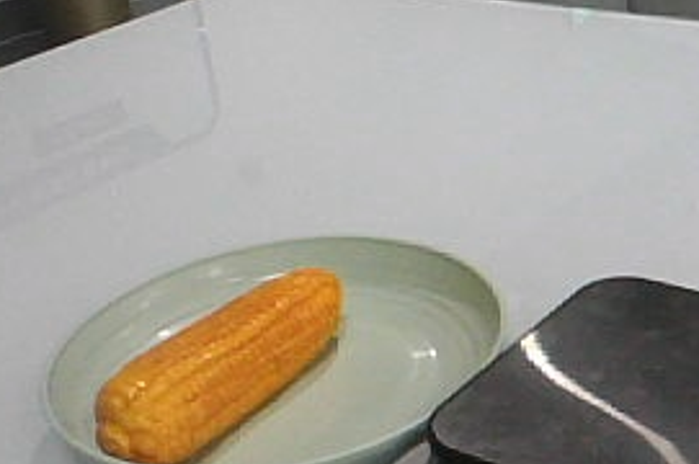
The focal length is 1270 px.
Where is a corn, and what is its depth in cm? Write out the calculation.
Pixel: (199, 382)
Opposite edges: (191, 323), (254, 410)
Span in the image = sqrt((254 - 191)^2 + (410 - 323)^2) = 107 px
Actual span: about 4.5 cm
Depth = focal length * actual span / span in the image = 1270 * 4.5 / 107 = 53.4 cm
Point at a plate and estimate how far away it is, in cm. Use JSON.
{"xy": [424, 313], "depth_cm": 59.6}
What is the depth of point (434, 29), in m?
1.03
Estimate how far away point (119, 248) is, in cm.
71.2
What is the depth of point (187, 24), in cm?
110.4
